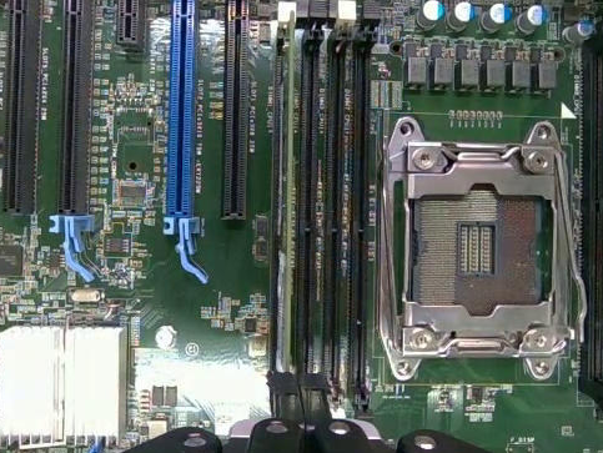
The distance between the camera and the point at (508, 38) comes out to 20 cm.
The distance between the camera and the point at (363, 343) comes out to 20 cm.
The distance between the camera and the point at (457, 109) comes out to 20 cm.
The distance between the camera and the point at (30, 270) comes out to 19 cm.
